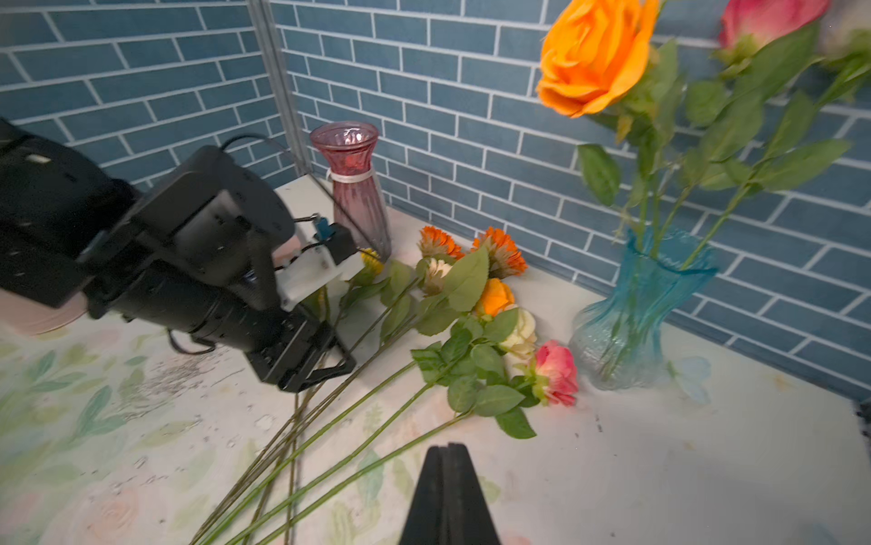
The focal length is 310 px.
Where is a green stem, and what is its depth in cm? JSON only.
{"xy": [413, 443], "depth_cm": 36.6}
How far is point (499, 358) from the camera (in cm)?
41.9
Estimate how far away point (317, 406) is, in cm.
38.4
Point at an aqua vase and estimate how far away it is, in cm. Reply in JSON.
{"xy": [615, 339], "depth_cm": 36.9}
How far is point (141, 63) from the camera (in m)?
0.544
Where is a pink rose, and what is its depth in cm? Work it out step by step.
Position in the image: (555, 387)
Edge pixels: (555, 402), (558, 344)
Size in pixels = √((558 − 555)² + (402 − 344)²) = 58 px
True size ≈ 7.0 cm
Distance from the camera = focal length × true size ÷ size in pixels = 310 × 7.0 ÷ 58 = 37.4 cm
